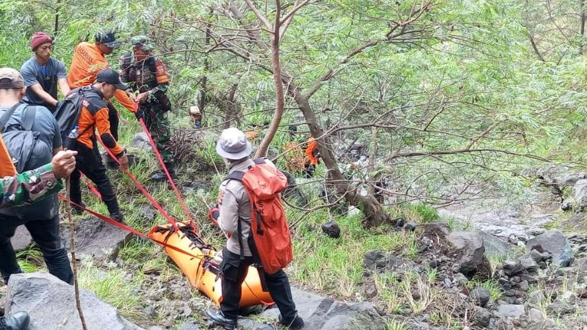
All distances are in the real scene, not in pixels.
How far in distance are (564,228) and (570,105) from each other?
452 centimetres

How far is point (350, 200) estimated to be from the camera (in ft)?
25.3

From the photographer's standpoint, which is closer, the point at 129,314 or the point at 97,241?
the point at 129,314

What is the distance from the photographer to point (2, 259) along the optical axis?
418 cm

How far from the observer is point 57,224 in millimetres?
4067

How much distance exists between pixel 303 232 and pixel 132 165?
247cm

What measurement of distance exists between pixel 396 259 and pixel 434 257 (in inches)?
20.1

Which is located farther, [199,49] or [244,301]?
[199,49]

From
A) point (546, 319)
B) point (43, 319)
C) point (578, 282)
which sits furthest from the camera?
point (578, 282)

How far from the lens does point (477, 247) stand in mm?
6759

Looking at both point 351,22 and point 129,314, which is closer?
point 129,314

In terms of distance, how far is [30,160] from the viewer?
3939 millimetres

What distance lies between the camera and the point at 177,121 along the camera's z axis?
7.81 m

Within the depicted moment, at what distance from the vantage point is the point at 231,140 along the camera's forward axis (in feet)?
13.4

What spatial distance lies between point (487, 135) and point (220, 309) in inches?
147

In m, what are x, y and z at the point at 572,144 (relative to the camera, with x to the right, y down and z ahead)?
(3.33, -0.24, 6.57)

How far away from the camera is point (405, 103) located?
7.04m

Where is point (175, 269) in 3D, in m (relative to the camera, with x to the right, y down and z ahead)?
(-1.24, 1.11, 5.89)

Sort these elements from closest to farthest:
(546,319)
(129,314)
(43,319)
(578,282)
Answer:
(43,319), (129,314), (546,319), (578,282)

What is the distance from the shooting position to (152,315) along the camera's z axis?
15.6 ft

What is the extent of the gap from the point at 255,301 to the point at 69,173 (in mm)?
2816

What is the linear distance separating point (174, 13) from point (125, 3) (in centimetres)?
61

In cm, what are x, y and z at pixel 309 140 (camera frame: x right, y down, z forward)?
(18, -28, 642)
